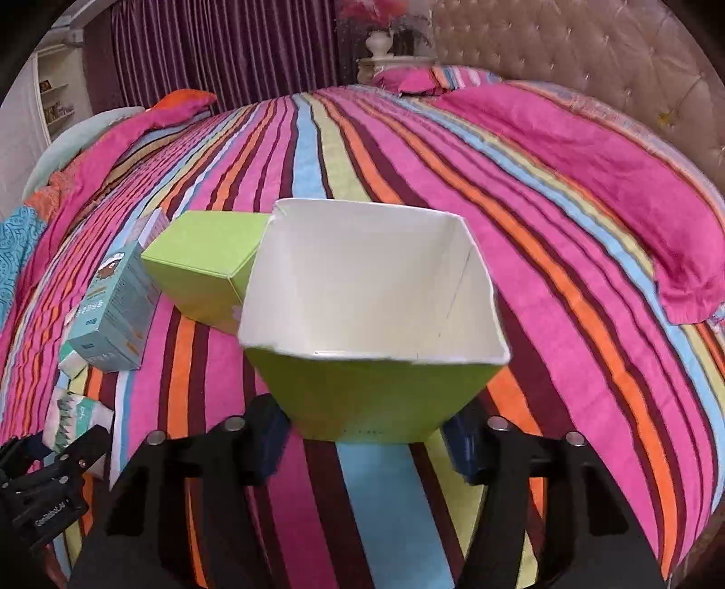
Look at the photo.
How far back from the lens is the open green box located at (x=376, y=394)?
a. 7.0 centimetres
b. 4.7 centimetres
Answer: a
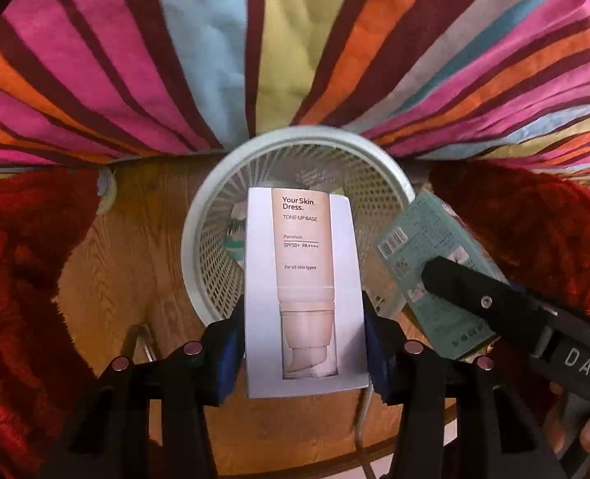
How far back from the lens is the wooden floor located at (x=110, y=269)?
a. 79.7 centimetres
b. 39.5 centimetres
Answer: b
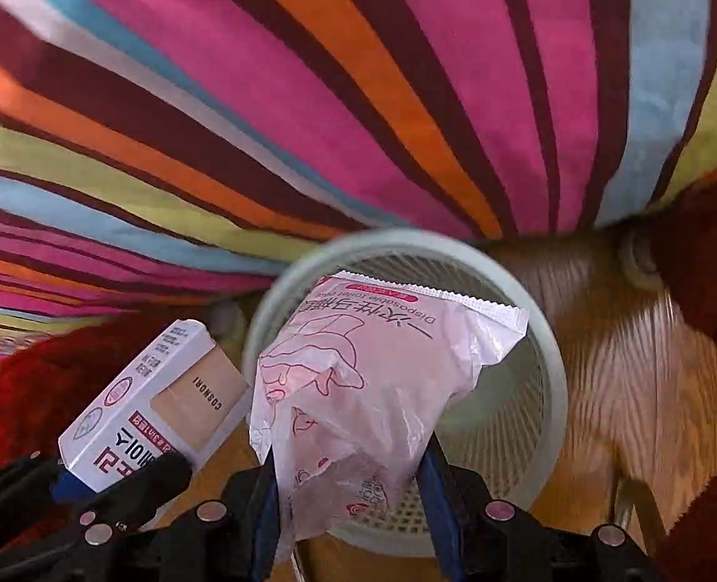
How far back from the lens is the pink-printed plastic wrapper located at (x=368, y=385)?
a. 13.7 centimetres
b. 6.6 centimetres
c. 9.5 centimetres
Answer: c
